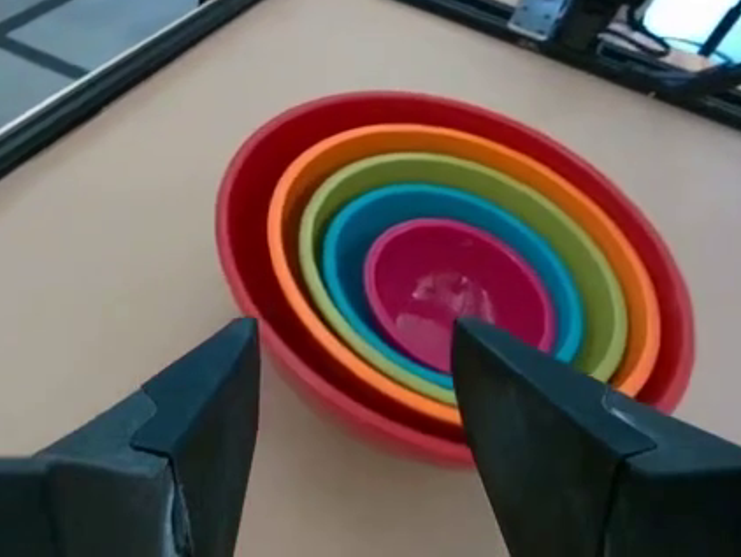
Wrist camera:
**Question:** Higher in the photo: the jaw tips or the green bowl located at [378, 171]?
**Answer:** the green bowl located at [378, 171]

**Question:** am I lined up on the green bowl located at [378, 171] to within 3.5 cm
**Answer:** no

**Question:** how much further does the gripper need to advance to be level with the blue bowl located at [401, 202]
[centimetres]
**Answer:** about 26.7 cm

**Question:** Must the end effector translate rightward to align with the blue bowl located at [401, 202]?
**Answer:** yes

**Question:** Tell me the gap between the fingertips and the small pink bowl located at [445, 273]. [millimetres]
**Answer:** about 283 mm

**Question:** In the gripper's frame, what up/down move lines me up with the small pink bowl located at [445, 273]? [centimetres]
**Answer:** down by 9.2 cm

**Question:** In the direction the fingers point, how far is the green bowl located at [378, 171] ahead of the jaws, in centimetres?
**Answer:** about 27.8 cm

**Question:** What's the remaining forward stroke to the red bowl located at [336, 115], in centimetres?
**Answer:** about 29.0 cm

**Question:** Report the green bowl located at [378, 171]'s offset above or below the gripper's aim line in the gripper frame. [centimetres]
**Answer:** down by 2.8 cm

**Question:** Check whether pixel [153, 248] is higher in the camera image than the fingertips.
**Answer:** yes

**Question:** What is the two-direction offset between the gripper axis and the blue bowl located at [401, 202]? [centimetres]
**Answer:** right by 5.3 cm, down by 4.7 cm

